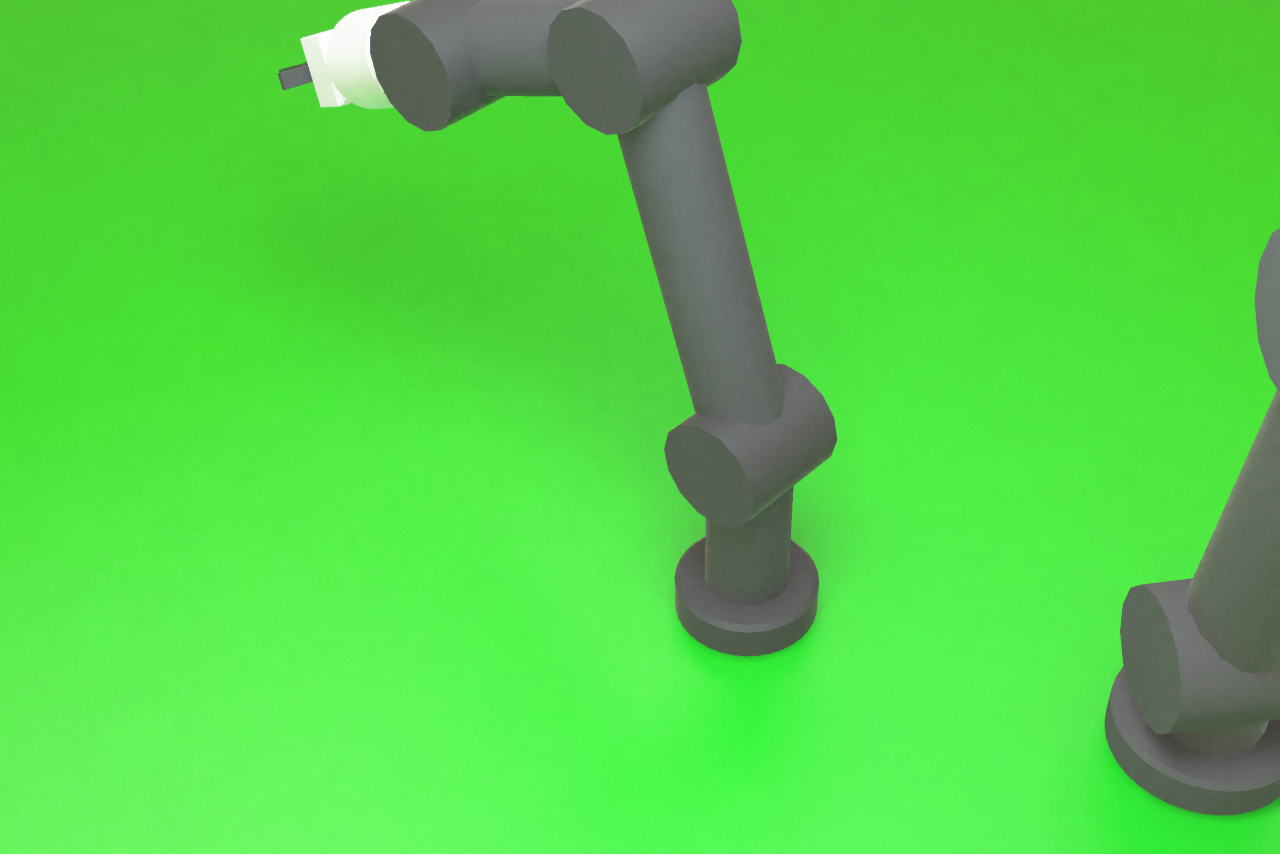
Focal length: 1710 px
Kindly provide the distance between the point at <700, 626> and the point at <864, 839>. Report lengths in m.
Between the point at <700, 626> and the point at <864, 839>, the distance is 0.21 m.
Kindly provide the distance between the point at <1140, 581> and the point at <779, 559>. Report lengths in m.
Between the point at <1140, 581> and the point at <779, 559>, the distance is 0.30 m.
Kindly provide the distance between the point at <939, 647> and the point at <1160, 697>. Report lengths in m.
Between the point at <939, 647> and the point at <1160, 697>, the distance is 0.20 m.
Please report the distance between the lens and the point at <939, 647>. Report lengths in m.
The estimated depth of the point at <939, 647> from the camera is 1.31 m.
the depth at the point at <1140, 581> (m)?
Relative to the camera, the point at <1140, 581> sits at a depth of 1.36 m.
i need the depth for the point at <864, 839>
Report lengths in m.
The point at <864, 839> is at a depth of 1.18 m.
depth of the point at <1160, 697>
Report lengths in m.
Seen from the camera, the point at <1160, 697> lies at a depth of 1.15 m.
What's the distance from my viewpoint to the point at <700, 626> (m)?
The point at <700, 626> has a depth from the camera of 1.30 m.
